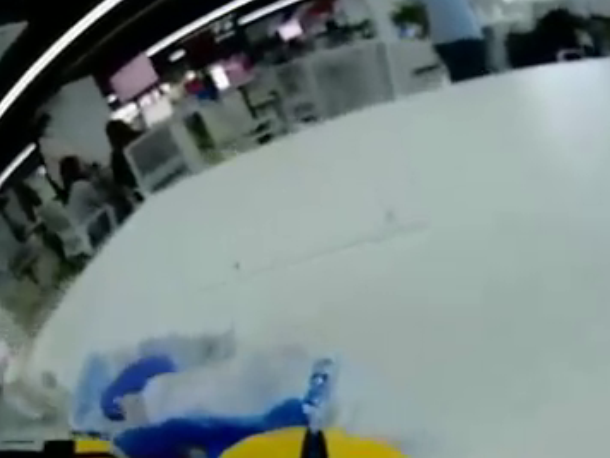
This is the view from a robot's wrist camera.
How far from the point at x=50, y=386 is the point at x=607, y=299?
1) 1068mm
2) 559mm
2)

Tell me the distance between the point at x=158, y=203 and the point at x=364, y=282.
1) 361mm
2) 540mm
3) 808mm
3)

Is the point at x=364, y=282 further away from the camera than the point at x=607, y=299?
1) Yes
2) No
1)

